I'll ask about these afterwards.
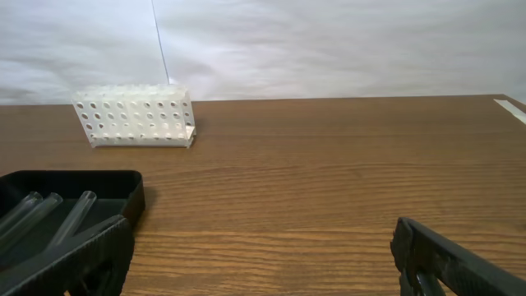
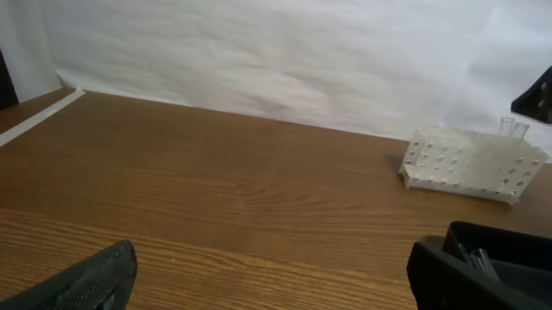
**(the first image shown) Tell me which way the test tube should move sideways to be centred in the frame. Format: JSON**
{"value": "right"}

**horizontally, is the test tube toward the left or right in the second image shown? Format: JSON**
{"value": "right"}

